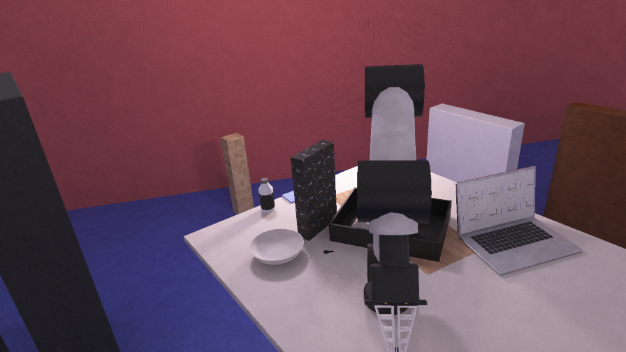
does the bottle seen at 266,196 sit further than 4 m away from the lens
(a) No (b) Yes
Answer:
(a)
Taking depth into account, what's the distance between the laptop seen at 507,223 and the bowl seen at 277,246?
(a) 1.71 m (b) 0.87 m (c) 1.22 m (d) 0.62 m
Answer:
(b)
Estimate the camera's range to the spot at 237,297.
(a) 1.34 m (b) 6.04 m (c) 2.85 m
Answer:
(a)
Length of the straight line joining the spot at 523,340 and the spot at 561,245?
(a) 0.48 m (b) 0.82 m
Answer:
(a)
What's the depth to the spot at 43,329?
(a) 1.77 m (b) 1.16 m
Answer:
(a)
